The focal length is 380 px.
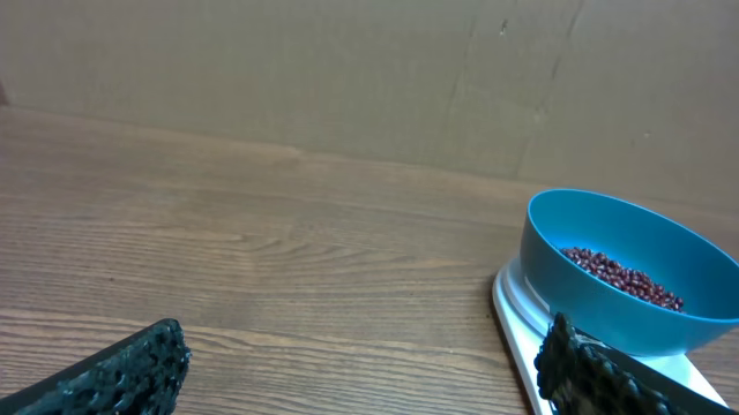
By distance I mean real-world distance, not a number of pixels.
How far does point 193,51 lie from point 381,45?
269 mm

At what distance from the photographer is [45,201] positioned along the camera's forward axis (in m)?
0.380

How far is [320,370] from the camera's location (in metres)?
0.271

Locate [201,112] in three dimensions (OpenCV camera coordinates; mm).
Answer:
(-261, -149, 576)

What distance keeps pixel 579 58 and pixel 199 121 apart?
58.6 centimetres

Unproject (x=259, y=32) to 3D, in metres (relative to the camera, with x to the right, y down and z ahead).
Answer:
(-0.156, -0.246, 0.522)

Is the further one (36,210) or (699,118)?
(699,118)

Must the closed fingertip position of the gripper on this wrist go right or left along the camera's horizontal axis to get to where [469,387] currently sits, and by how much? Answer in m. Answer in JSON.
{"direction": "right", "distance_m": 0.075}

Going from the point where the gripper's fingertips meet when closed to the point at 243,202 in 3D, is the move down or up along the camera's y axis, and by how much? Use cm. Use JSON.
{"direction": "up", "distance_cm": 4.1}

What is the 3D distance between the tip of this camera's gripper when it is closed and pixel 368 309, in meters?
0.241

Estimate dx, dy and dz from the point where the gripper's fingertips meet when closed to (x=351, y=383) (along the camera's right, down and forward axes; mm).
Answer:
(-13, 91, 171)

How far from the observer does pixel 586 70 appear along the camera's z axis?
56.4cm

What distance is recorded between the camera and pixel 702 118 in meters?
0.608

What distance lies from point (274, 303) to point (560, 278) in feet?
0.744

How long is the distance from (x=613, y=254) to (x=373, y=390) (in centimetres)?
27.9

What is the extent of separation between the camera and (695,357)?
13.76 inches

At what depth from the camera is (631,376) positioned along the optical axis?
68 millimetres

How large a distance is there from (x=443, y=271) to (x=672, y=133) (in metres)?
0.519

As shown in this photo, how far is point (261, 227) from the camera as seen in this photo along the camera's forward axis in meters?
0.404

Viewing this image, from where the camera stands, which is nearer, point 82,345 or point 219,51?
point 82,345

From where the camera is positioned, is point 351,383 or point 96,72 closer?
point 351,383

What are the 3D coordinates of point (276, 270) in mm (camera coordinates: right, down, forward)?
(-88, 58, 351)

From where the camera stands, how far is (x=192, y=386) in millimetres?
244

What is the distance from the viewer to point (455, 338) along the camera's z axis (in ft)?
1.045

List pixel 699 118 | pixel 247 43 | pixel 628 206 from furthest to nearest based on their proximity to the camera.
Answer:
1. pixel 699 118
2. pixel 247 43
3. pixel 628 206

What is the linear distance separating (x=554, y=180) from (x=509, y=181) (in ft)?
0.302

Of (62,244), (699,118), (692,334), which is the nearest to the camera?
(692,334)
